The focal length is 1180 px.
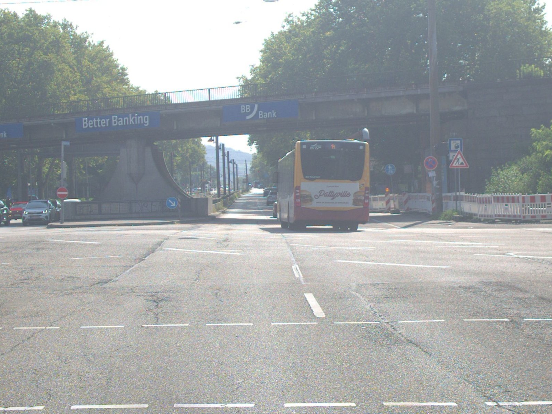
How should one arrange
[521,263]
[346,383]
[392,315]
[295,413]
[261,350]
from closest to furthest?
[295,413], [346,383], [261,350], [392,315], [521,263]

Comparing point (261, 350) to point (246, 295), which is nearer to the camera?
point (261, 350)

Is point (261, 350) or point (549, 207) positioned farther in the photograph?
point (549, 207)

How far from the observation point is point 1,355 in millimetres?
10902

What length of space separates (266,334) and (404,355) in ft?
6.45

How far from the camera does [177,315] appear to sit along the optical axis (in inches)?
569

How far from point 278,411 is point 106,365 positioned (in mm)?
2600

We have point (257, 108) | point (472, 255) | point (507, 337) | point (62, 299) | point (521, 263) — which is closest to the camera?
point (507, 337)

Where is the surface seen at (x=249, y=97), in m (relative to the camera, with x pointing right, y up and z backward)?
(-1.50, 6.12, -66.61)

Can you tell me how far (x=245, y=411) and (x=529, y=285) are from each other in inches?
414

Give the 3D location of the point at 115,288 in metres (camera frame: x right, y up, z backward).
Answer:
(-2.51, -1.27, -18.49)

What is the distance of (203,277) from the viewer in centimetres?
2015

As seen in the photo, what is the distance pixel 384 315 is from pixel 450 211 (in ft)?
128

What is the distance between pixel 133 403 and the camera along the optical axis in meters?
8.40

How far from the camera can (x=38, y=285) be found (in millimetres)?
19184

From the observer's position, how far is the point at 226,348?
1134 centimetres

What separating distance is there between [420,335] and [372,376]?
2688 millimetres

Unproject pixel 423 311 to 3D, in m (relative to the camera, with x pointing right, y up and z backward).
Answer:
(1.81, -1.28, -14.54)

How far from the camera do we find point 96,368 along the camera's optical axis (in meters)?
10.1

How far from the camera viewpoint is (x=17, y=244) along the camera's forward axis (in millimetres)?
30372

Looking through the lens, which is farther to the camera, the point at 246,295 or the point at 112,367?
the point at 246,295

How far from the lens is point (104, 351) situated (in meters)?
11.2

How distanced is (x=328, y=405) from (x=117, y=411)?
57.3 inches
